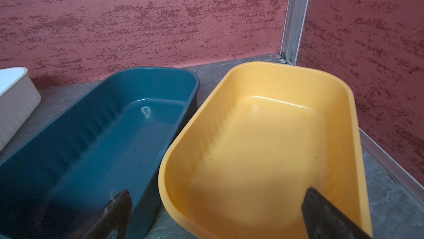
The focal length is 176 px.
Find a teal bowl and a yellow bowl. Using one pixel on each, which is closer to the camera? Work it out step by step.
Teal bowl: at (89, 138), depth ≈ 26.1 cm
Yellow bowl: at (265, 151), depth ≈ 23.4 cm
Depths: 23.4 < 26.1
Answer: yellow bowl
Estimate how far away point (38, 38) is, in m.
0.385
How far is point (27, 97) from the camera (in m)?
0.334
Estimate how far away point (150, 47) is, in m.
0.437
